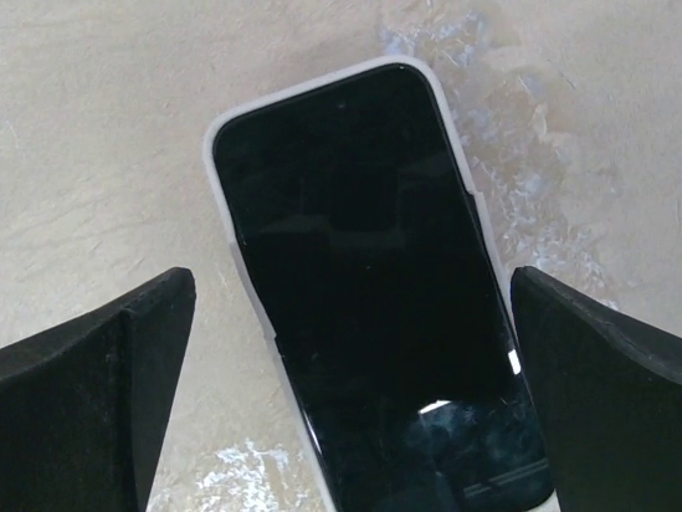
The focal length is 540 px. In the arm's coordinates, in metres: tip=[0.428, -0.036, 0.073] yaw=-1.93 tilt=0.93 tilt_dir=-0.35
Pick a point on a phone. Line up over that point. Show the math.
Phone: at (349, 200)
Going straight down, the gripper lands at: (352, 273)
Gap right in the picture ≈ -0.001 m
Gap up in the picture ≈ 0.023 m
Picture right, in the arm's axes = (cos(yaw), sin(yaw)) = (cos(-1.93), sin(-1.93)) = (-0.352, -0.936)
Picture up, in the arm's axes = (-sin(yaw), cos(yaw)) = (0.936, -0.352)
Move = gap right × picture right + gap up × picture up = -0.001 × (-0.352, -0.936) + 0.023 × (0.936, -0.352) = (0.022, -0.007) m
New position = tip + move = (0.428, -0.036) + (0.022, -0.007) = (0.450, -0.043) m
Distance to move = √(0.022² + (-0.007)²) = 0.023 m
Lined up before the move (within 0.02 m)? 0.023 ≥ 0.02, so no
